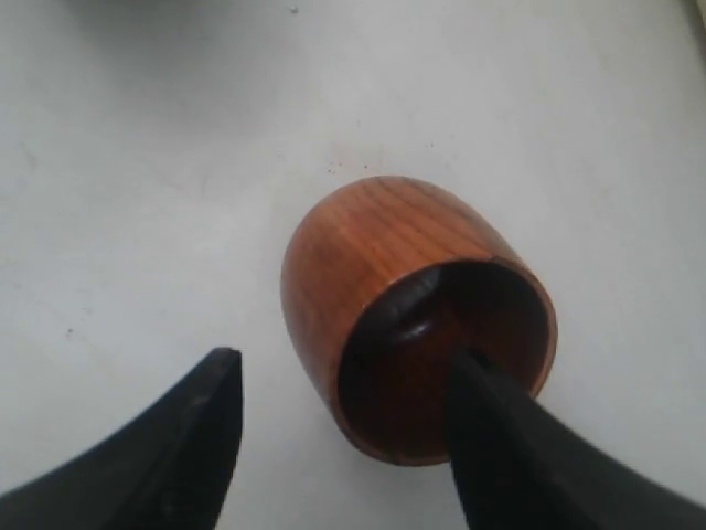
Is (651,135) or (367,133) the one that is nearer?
(367,133)

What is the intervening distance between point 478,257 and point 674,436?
9.55 inches

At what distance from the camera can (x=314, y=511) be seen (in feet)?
0.818

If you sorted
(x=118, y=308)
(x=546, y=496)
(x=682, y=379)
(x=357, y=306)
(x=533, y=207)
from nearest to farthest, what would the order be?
(x=546, y=496)
(x=357, y=306)
(x=118, y=308)
(x=533, y=207)
(x=682, y=379)

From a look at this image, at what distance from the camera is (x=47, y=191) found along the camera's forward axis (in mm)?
171

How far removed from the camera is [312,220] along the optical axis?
0.184m

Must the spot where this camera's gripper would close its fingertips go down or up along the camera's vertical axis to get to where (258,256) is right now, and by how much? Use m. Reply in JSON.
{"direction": "up", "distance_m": 0.026}

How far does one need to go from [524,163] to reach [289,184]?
93mm

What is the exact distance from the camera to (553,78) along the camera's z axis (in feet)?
0.669

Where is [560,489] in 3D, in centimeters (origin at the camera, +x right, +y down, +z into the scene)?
(2.6, 3.1, 6.8)

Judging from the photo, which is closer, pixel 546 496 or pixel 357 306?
pixel 546 496

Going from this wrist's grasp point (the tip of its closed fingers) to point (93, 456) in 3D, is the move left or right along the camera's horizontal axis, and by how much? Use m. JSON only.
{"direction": "left", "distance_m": 0.035}

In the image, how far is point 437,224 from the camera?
147 mm

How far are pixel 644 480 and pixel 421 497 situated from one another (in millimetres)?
213

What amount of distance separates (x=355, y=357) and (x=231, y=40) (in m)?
0.114

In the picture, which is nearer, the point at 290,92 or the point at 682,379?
the point at 290,92

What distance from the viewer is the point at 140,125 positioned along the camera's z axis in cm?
17.1

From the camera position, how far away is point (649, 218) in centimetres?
24.0

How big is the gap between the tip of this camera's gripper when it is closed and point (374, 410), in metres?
0.057

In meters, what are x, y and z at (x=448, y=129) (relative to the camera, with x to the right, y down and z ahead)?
(0.036, -0.041, 0.200)

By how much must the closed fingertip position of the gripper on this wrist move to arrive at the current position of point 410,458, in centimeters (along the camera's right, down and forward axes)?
(1.8, 3.0, 3.6)

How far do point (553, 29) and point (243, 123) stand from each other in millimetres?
116

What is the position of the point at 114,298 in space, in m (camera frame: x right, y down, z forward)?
(-0.082, 0.020, 0.189)

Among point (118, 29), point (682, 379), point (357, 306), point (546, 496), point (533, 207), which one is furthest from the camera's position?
point (682, 379)

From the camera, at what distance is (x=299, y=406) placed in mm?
226

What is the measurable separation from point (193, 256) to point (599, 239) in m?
0.169

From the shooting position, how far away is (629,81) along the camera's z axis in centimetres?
21.3
